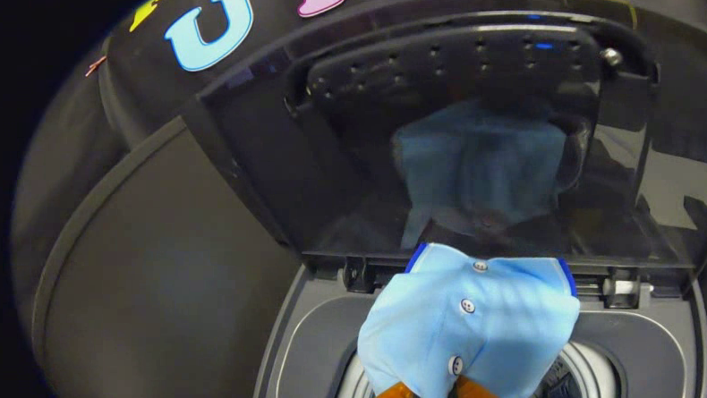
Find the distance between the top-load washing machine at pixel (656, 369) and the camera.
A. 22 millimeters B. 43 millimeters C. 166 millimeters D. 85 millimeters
D

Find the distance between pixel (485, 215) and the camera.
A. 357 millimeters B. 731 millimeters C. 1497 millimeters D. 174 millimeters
D

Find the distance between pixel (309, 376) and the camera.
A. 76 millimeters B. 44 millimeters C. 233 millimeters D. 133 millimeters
C

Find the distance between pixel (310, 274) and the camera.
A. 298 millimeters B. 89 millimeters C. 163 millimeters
A

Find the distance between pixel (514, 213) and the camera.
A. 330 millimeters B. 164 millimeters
B

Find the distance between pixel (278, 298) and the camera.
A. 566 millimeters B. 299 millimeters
B

